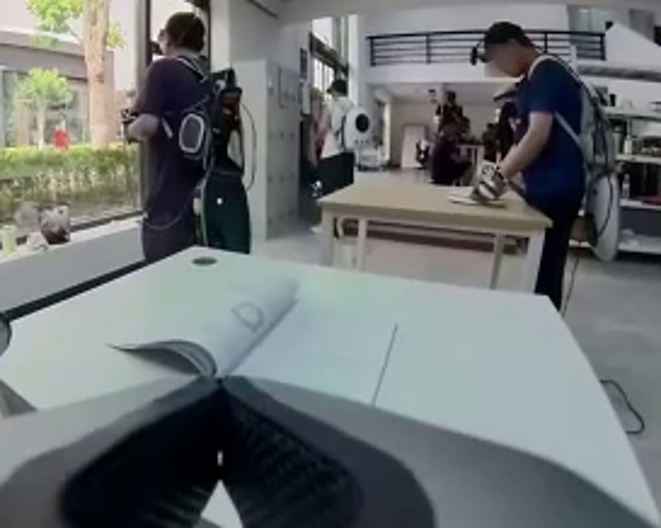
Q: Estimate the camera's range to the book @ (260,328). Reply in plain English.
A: The book @ (260,328) sits 49.2cm from the camera.
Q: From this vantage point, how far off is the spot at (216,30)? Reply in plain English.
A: The camera is separated from the spot at (216,30) by 327.4cm.
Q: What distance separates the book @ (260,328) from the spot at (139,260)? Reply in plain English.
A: The Euclidean distance from the book @ (260,328) to the spot at (139,260) measures 268.3cm.
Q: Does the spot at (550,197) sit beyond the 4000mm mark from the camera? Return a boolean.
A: False
